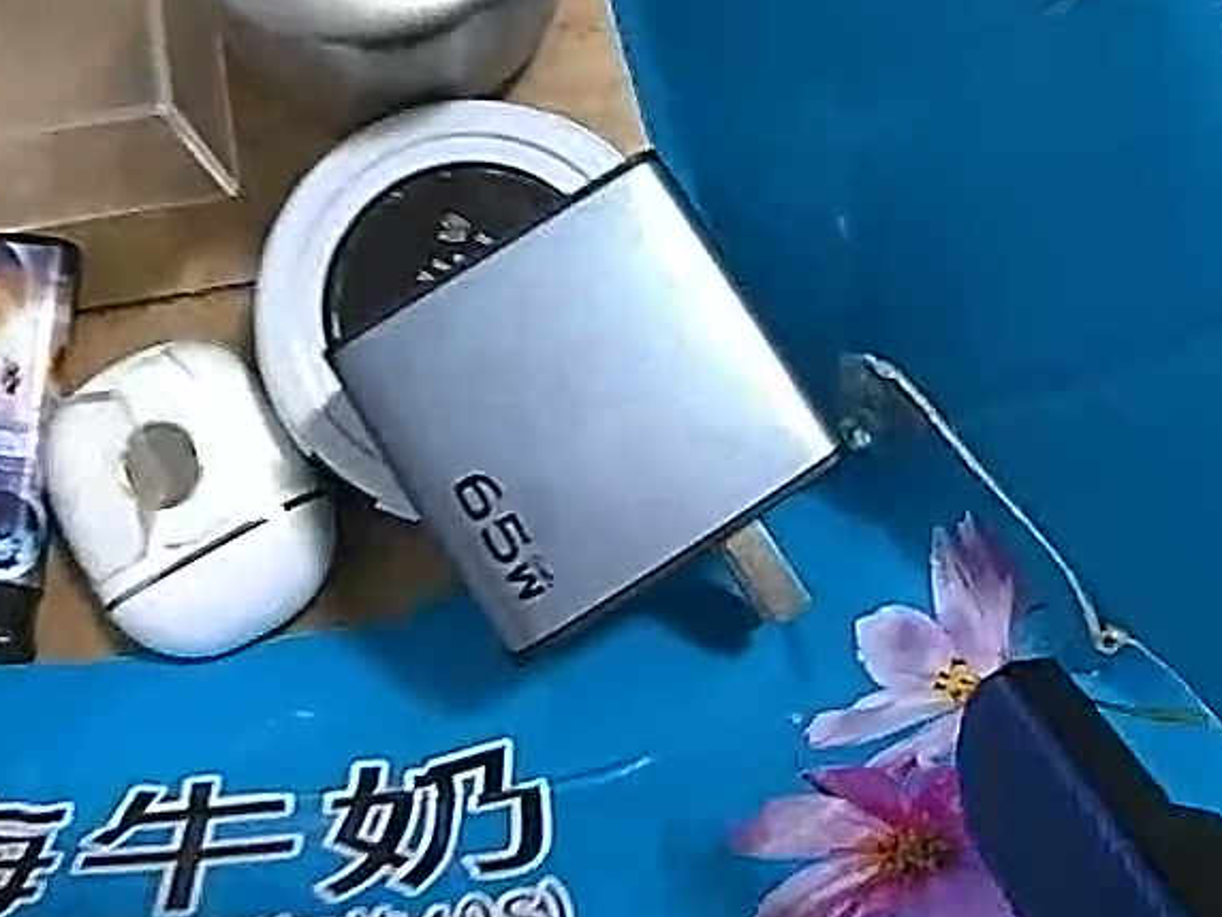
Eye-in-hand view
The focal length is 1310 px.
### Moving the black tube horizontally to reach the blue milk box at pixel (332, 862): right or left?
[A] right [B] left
A

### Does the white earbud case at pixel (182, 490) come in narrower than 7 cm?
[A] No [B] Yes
B

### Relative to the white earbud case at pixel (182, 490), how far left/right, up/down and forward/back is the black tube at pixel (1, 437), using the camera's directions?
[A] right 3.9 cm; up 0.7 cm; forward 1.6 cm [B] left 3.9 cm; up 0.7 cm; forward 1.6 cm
B

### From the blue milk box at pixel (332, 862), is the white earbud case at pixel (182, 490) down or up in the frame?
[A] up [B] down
A

